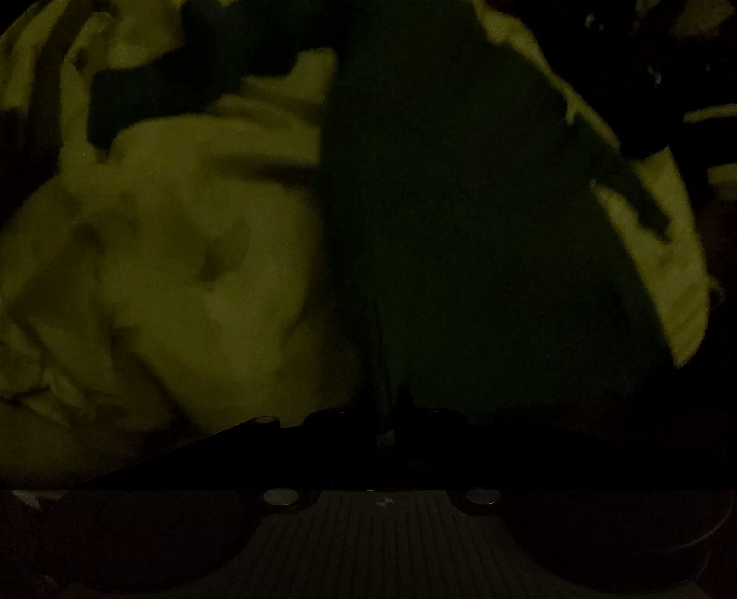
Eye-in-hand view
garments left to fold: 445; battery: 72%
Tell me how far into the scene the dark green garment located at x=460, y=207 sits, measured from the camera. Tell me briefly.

Approximately 25.5 cm.

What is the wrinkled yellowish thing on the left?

It looks like a piece of crumpled cloth, possibly a garment.

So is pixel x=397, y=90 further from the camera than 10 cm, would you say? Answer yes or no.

Yes

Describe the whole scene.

This is a very dim view of a pile of cloth, with yellowish fabric and a large dark green piece lying over it. Dark parts of the gripper, including a ribbed panel, show along the bottom. The surroundings are mostly too dark to make out.

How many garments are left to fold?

There are 445 garments left to fold.

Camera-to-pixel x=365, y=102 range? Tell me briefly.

Somewhere near 24.2 cm.

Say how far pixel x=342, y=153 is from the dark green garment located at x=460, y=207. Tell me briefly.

10.0 cm

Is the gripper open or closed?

The photo is too dark around the gripper to tell whether it is open or closed.

